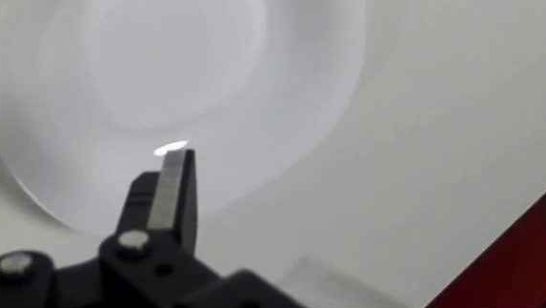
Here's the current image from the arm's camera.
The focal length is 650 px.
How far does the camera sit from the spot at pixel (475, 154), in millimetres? roughly 604 millimetres
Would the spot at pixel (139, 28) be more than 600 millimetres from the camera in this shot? no
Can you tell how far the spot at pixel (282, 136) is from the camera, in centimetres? roughly 41.8 centimetres
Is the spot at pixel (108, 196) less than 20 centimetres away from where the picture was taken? no
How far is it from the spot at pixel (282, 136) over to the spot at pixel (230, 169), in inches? roughly 1.6 inches
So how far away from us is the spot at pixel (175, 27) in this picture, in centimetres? roughly 34.8 centimetres
